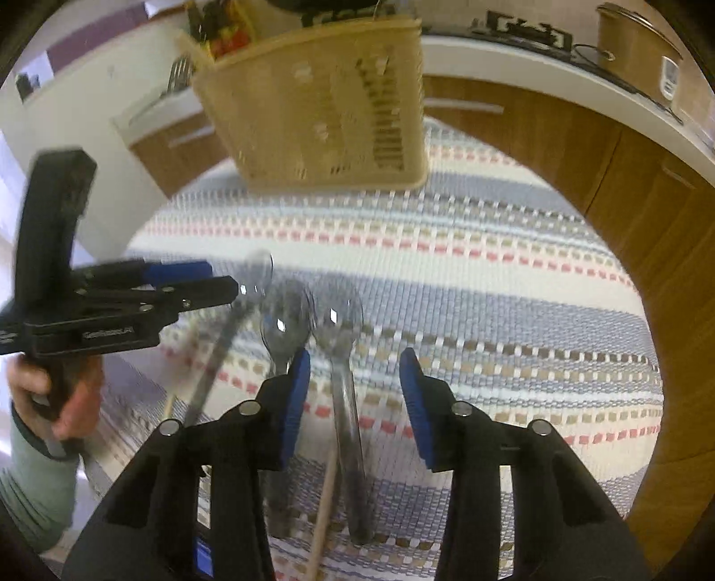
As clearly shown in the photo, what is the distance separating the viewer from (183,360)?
0.186 m

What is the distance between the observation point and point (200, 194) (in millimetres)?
298

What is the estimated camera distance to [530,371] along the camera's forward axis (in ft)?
0.461

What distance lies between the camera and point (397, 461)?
0.132 metres

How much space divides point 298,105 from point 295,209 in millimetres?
98

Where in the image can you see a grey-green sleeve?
(31, 487)

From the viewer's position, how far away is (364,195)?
0.775 ft

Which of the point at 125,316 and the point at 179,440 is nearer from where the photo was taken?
the point at 179,440

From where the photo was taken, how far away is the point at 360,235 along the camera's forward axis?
21.4cm

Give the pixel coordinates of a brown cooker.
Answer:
[634,40]

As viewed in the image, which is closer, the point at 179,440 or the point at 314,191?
the point at 179,440

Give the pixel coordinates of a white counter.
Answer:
(513, 67)

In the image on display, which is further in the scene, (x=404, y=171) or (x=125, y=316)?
(x=404, y=171)

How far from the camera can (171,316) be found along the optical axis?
12.9cm

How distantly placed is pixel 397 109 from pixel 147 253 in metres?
0.315

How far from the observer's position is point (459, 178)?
22.9cm

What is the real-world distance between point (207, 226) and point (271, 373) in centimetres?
18.5

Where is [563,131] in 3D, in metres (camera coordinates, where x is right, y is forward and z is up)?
(0.323, 0.281, 0.249)

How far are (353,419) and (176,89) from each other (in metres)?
0.648

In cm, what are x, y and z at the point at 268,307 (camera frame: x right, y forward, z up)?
(-6.4, 19.5, -1.2)
